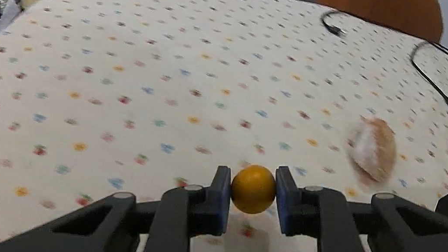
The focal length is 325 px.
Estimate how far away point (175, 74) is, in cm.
26.0
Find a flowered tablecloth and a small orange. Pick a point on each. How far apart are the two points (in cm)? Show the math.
Flowered tablecloth: pixel (154, 86), depth ~ 24.1 cm
Small orange: pixel (253, 187), depth ~ 12.7 cm
Offset across the image ~ 8.9 cm
Depth offset = 24.1 - 12.7 = 11.4 cm
Total distance = sqrt(offset across the image**2 + depth offset**2) = sqrt(8.9**2 + 11.4**2) = 14.5 cm
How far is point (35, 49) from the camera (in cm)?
23.0
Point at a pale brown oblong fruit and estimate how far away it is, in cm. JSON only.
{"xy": [374, 153], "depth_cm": 22.1}
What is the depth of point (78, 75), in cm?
22.4
